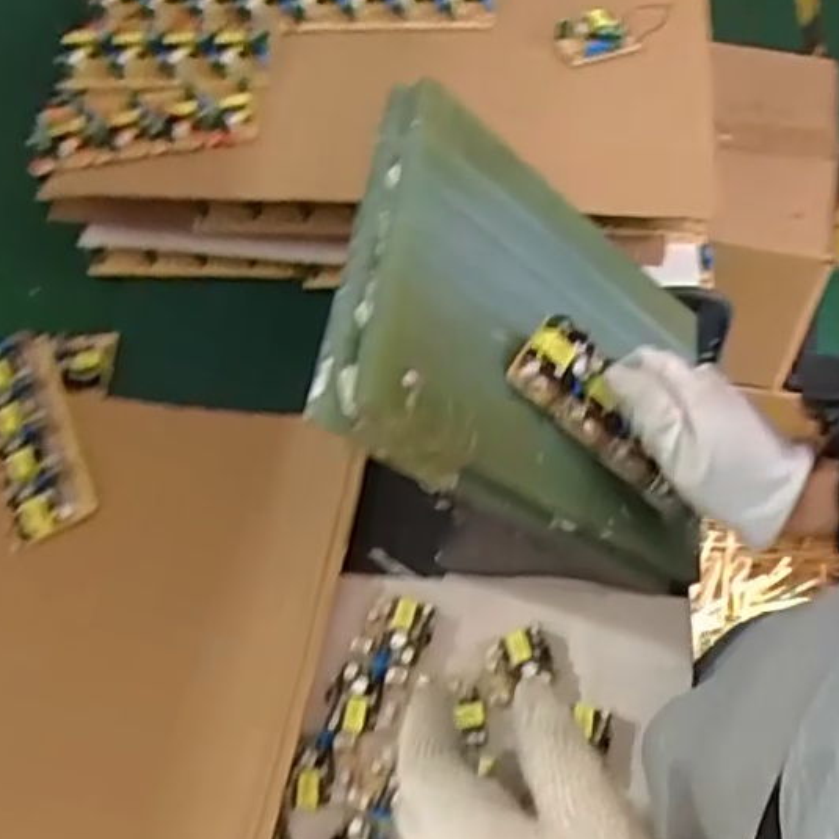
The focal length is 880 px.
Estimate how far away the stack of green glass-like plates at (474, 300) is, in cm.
45.2
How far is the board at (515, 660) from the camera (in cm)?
47.3
